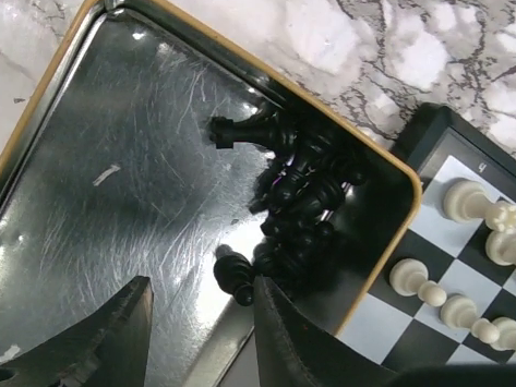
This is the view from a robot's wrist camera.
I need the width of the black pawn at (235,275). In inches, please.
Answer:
I'd estimate 0.6 in.
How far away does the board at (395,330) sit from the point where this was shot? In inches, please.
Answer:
I'd estimate 8.1 in.
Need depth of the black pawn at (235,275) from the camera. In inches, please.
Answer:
Close to 7.6 in.
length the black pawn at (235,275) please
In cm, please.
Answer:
I'd guess 2.2 cm.
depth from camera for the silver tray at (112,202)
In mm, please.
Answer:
About 176 mm from the camera.
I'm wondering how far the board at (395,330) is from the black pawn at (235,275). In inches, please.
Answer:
They're about 3.0 in apart.
